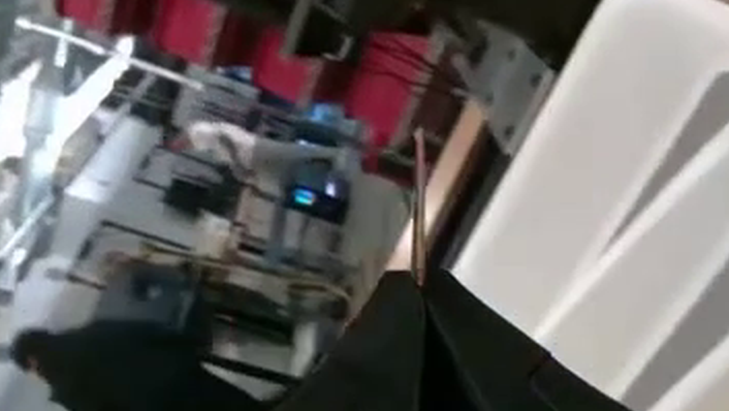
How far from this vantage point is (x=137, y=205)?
5107 mm

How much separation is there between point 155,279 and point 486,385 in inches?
178.54

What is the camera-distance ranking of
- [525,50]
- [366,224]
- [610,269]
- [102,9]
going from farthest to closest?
[366,224], [102,9], [525,50], [610,269]

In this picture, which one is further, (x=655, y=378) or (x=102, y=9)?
(x=102, y=9)

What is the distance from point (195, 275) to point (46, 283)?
1.466 m

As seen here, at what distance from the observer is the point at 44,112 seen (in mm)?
5165

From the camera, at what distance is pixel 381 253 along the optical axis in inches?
152.50

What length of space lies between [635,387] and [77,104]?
5.609 metres

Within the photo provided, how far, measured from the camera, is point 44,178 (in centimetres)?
526.6

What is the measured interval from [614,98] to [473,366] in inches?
8.09

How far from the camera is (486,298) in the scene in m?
0.301

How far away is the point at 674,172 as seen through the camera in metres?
0.231

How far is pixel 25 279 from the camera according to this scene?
5159mm

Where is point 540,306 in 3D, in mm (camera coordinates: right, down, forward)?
(76, 44, 291)

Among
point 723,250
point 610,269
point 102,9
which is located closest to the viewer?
point 723,250

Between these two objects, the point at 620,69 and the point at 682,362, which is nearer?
the point at 682,362

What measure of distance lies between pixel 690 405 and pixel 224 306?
4.598 metres

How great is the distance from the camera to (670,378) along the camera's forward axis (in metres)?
0.205

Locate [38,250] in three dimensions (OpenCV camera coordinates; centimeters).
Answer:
(-254.1, 35.1, 520.8)

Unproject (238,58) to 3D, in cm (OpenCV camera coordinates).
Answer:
(-41.4, -48.3, 218.8)

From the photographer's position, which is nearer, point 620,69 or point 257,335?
point 620,69

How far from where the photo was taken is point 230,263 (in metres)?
4.739
